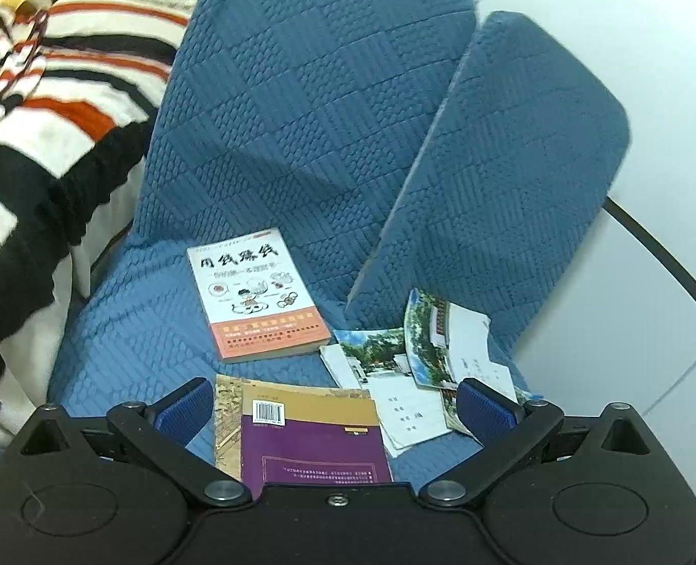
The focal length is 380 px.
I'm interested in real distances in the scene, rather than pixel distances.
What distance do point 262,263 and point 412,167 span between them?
254mm

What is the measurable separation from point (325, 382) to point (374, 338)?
0.422 feet

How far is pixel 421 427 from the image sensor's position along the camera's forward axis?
0.499 meters

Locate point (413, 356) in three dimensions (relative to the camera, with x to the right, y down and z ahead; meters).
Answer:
(0.101, 0.112, 0.573)

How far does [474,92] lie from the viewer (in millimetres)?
429

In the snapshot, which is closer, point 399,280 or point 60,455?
point 60,455

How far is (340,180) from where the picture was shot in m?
0.493

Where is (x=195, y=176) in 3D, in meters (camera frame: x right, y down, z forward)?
(-0.211, -0.150, 0.489)

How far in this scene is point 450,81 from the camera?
42.8cm

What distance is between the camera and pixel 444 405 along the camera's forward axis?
1.799 ft

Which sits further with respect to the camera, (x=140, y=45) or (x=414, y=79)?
(x=140, y=45)

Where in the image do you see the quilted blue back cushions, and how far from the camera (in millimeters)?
[297,111], 446 millimeters

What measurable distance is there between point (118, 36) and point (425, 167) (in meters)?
0.982

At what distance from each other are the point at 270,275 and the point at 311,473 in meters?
0.295

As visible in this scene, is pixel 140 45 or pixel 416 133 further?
pixel 140 45

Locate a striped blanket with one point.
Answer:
(8, 172)

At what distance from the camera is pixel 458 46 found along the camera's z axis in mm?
405

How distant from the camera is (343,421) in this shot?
0.442m

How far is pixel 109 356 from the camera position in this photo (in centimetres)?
36.8
